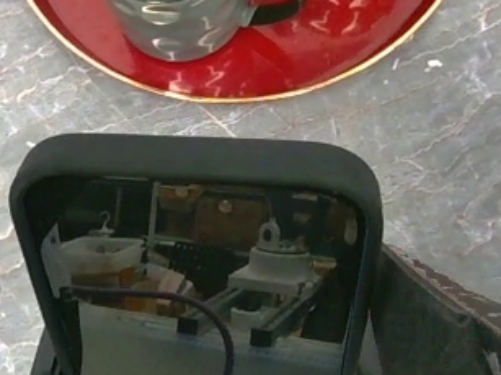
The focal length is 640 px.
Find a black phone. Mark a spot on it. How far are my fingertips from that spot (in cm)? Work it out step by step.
Where the fingertips would meet: at (181, 265), depth ≈ 14.9 cm
Black phone: at (203, 268), depth ≈ 13.3 cm
Forward = object depth - fingertip depth = 13.3 - 14.9 = -1.6 cm
Right of the fingertips ≈ 0.5 cm
Down from the fingertips ≈ -0.1 cm
Total distance = √(forward² + right² + down²) = √((-1.6)² + 0.5² + (-0.1)²) = 1.7 cm
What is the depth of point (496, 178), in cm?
37.1
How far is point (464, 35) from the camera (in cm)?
39.2
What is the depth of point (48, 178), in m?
0.12
